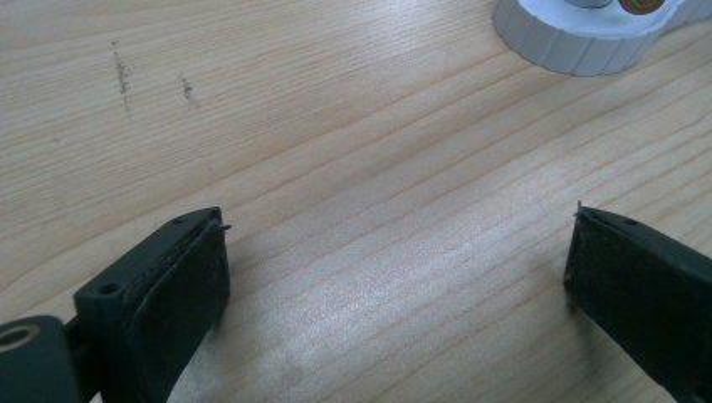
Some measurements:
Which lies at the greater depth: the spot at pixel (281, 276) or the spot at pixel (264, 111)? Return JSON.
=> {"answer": "spot at pixel (264, 111)"}
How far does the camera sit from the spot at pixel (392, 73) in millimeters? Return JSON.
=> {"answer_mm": 131}
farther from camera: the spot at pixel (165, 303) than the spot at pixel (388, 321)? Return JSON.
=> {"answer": false}
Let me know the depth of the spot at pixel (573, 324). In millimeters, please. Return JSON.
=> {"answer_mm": 91}
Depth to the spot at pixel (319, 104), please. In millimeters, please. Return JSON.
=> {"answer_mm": 125}
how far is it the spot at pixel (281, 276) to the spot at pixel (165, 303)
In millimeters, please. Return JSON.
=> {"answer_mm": 39}
